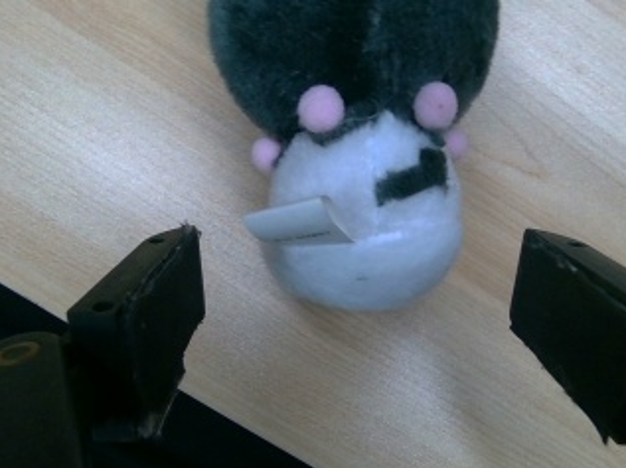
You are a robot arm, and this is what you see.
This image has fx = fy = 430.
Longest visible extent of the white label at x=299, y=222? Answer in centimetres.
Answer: Around 1.8 cm long.
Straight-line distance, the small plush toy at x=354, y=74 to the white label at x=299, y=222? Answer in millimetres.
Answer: They're about 35 mm apart.
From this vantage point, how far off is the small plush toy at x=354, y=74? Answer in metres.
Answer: The depth is 0.093 m.
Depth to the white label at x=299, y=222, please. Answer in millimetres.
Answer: About 84 mm.
